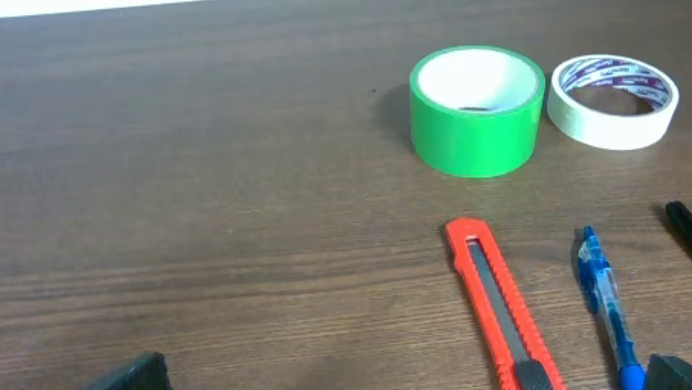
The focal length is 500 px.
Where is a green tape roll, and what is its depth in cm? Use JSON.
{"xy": [474, 83], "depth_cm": 37.5}
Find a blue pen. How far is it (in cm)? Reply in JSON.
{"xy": [596, 277], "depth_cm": 26.4}
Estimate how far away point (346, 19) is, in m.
0.51
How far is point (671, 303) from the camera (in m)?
0.26
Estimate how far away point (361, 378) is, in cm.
23.5
